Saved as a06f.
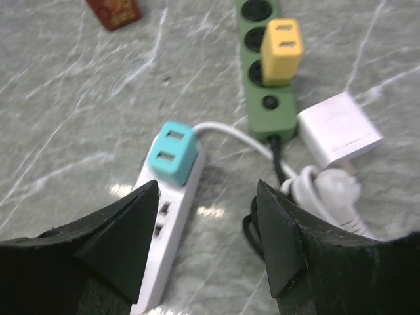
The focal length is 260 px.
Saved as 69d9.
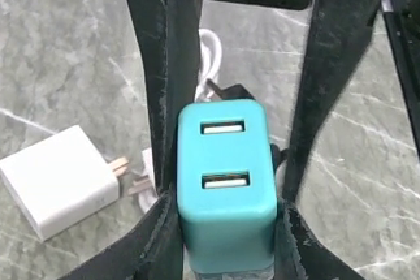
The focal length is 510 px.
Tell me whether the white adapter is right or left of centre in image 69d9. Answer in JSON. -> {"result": "left"}
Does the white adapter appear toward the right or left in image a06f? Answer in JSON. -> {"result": "right"}
